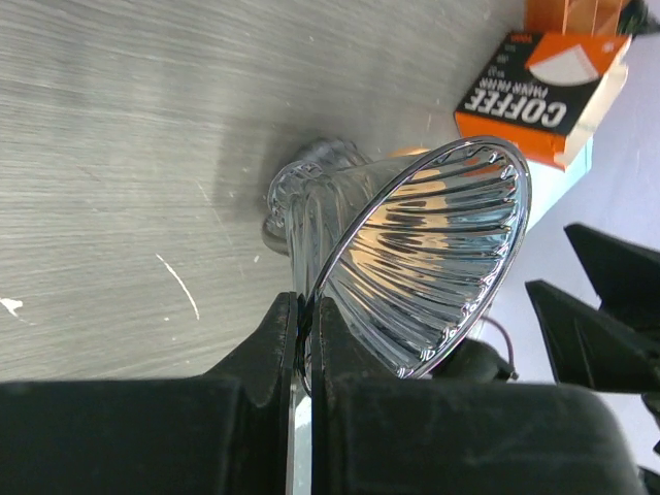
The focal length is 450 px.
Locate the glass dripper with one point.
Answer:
(417, 258)

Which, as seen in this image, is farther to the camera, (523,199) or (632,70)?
(632,70)

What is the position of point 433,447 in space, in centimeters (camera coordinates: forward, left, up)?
(3.1, -0.7, -1.4)

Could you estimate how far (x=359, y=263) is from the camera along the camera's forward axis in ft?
0.572

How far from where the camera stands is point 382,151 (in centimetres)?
47.1

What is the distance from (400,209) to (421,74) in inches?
13.57

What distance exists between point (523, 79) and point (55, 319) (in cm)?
51.9

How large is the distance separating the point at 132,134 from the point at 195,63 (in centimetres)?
6.3

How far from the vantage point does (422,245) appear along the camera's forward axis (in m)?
0.179

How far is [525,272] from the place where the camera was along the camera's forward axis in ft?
2.892

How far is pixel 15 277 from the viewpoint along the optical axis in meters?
0.259

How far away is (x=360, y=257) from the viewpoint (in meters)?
0.175

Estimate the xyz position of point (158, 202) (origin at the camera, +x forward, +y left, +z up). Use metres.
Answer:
(0.309, 0.121, 0.032)

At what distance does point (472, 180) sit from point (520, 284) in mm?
801

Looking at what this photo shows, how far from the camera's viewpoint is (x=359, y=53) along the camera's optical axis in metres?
0.392

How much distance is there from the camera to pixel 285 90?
351 millimetres

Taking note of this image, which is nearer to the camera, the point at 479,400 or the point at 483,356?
the point at 479,400

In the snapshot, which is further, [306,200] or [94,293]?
[94,293]
